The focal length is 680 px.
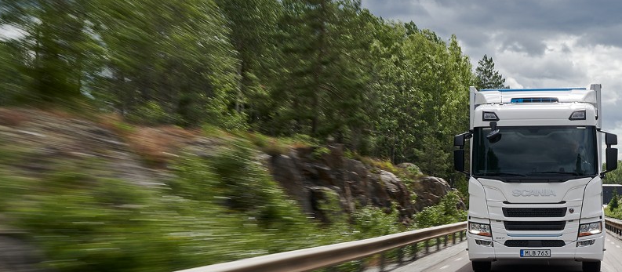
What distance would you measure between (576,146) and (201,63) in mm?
11658

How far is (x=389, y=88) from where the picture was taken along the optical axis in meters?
52.3

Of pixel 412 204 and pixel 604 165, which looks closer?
pixel 604 165

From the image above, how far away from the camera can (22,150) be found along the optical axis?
10.2m

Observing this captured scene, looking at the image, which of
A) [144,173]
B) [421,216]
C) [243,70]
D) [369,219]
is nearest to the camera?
[144,173]

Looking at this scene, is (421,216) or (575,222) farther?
(421,216)

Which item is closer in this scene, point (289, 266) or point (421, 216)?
point (289, 266)

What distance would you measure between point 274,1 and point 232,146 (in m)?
45.0

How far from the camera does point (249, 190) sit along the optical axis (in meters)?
15.0

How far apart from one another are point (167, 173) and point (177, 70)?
8902mm

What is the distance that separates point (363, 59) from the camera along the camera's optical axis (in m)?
40.6

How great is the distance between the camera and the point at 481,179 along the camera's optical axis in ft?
42.2

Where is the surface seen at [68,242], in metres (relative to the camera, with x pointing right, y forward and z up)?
(-2.58, 7.38, -1.14)

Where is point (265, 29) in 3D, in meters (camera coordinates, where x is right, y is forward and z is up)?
(-3.67, 56.38, 8.71)

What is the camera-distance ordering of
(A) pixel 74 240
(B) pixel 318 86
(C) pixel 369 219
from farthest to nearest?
(B) pixel 318 86
(C) pixel 369 219
(A) pixel 74 240

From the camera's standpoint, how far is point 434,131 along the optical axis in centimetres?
6921

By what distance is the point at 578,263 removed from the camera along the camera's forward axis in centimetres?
1568

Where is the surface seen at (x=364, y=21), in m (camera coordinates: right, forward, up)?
(3.19, 40.50, 6.79)

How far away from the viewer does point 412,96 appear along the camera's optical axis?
6124 cm

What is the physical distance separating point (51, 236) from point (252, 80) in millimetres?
44989

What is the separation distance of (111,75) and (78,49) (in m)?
2.18

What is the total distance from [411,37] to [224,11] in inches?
1035

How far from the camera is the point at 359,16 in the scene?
131 ft
